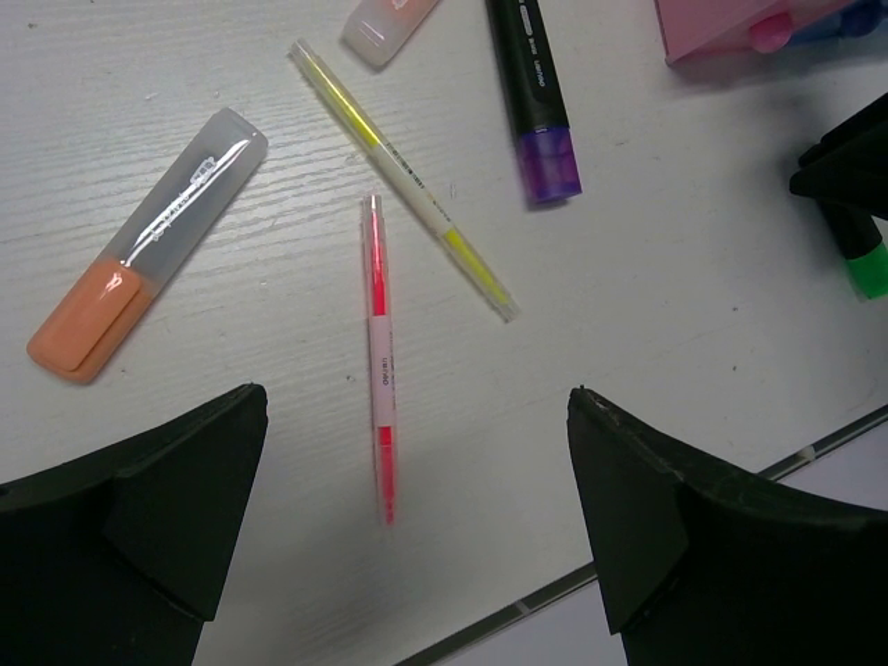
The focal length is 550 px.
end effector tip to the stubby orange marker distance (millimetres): 120
